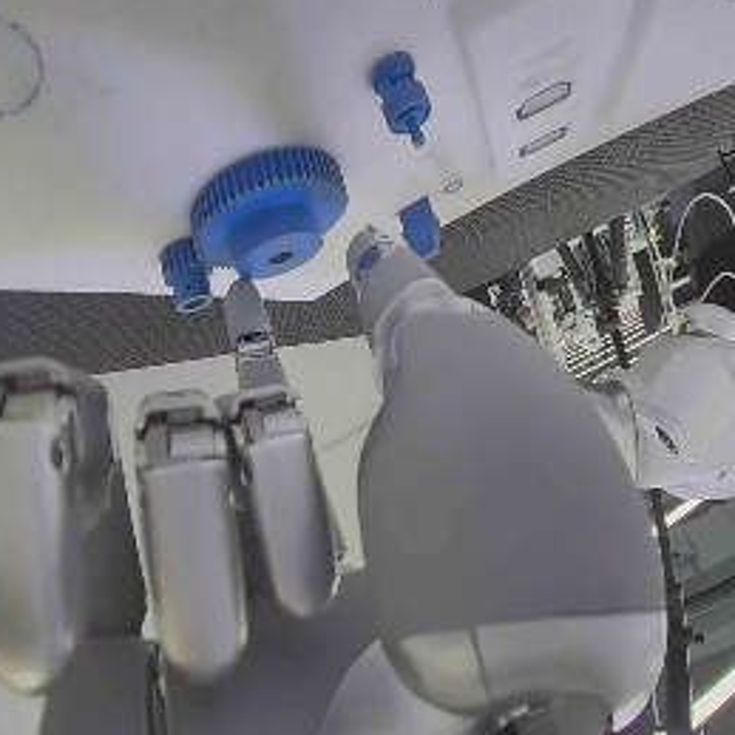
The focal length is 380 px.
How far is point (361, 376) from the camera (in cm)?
131.4
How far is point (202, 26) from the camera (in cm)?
6.8
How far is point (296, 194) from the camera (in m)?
0.129
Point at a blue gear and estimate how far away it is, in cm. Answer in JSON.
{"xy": [265, 214], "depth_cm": 12.8}
